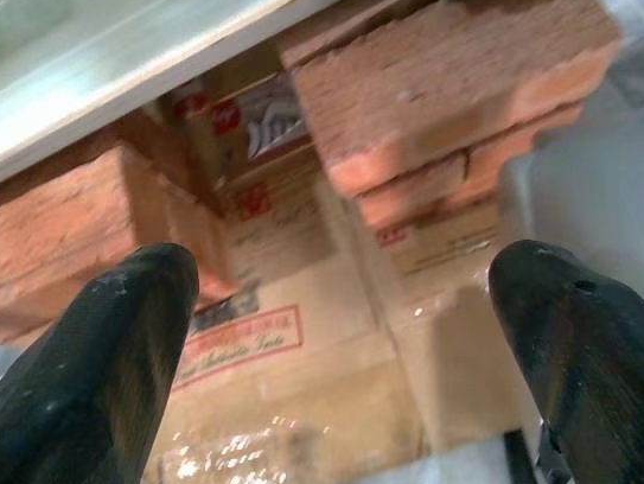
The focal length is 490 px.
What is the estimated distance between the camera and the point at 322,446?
45.3cm

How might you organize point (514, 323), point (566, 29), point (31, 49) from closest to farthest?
point (514, 323) → point (566, 29) → point (31, 49)

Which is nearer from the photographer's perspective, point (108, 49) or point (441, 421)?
point (108, 49)

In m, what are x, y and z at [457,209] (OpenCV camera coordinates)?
(0.128, -0.031, 0.457)

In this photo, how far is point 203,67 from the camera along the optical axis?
34.3 centimetres

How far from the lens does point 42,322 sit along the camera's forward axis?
1.413ft

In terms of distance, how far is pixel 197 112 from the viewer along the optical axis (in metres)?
0.603

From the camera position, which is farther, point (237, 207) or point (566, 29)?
point (237, 207)

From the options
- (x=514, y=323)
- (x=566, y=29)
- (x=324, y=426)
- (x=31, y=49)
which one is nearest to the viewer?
(x=514, y=323)

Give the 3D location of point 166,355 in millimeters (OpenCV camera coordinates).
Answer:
(-27, 20, 83)

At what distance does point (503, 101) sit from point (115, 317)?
301mm

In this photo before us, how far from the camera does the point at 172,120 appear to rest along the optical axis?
604mm

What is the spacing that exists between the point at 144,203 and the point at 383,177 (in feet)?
0.644

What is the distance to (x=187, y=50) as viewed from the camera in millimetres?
328

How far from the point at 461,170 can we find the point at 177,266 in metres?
0.328

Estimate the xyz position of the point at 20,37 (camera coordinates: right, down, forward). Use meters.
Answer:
(-0.232, -0.157, 0.365)

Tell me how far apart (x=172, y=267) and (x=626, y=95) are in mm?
518

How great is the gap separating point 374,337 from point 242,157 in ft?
0.852

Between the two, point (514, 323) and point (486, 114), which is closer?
point (514, 323)

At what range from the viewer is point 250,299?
1.681ft

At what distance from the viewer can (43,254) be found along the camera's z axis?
0.367 meters

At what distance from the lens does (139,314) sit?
7.1 cm

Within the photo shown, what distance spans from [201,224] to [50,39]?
8.05 inches
